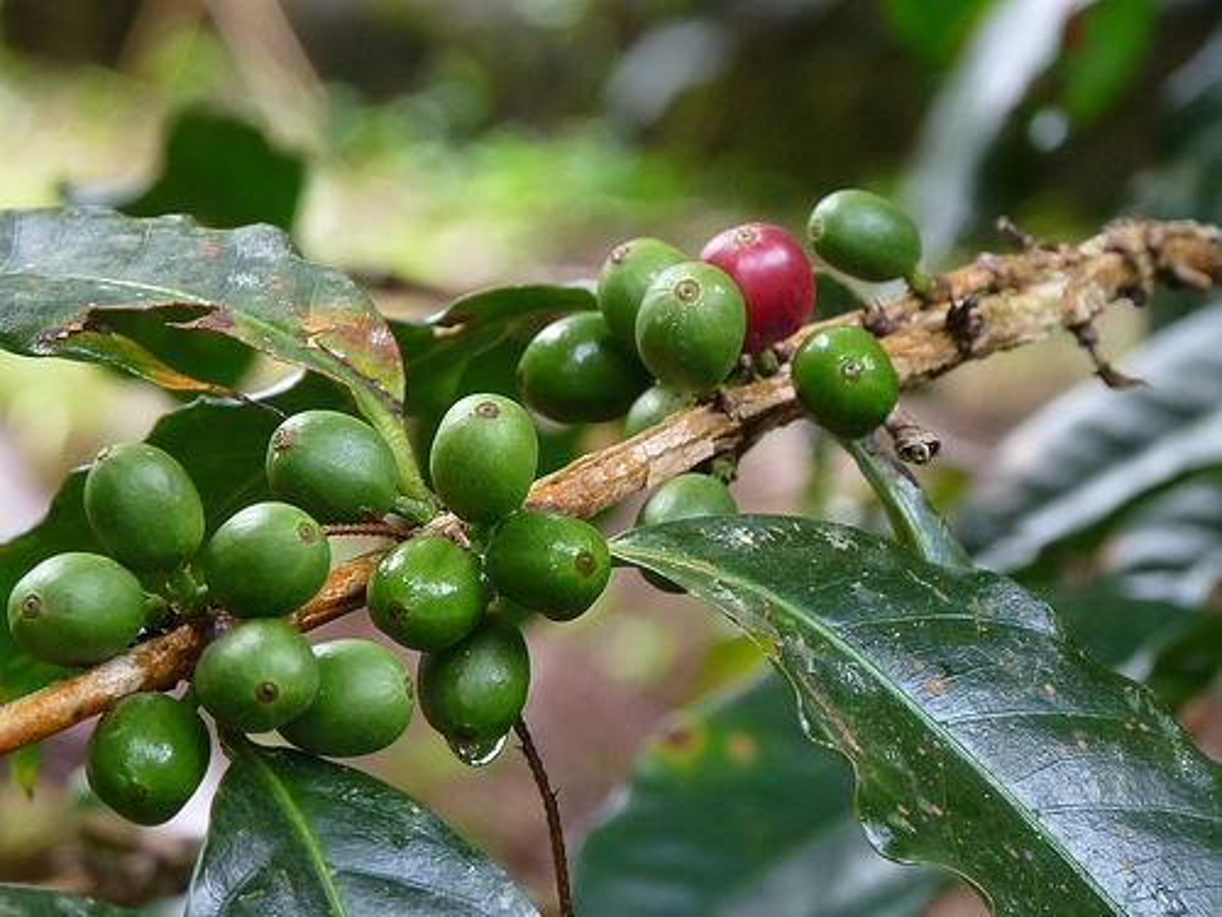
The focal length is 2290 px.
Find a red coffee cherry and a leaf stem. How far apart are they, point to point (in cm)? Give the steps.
Red coffee cherry: at (766, 279), depth ≈ 25.7 cm
Leaf stem: at (397, 446), depth ≈ 24.5 cm
Difference across the image ≈ 4.4 cm
Depth difference = 25.7 - 24.5 = 1.2 cm
Distance = sqrt(difference across the image^2 + depth difference^2) = sqrt(4.4^2 + 1.2^2) = 4.6 cm
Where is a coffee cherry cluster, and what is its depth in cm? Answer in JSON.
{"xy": [724, 321], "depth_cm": 24.3}
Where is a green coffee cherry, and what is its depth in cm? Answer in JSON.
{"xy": [76, 610], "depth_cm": 21.7}
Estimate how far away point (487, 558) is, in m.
0.230
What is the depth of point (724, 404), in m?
0.256
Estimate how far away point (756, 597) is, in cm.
23.7
